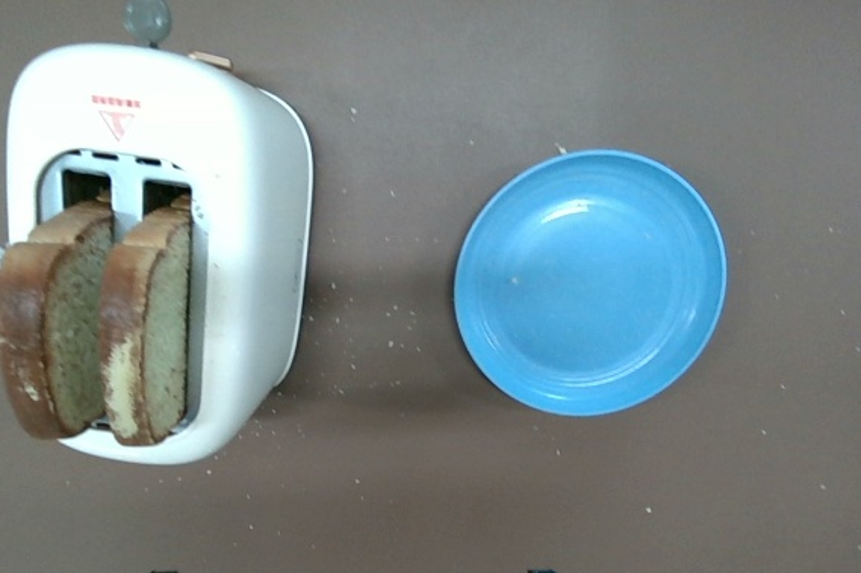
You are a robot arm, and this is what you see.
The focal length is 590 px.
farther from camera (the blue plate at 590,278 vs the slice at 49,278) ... blue plate
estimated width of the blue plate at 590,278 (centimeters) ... 19.7
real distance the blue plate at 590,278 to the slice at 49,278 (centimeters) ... 36.1
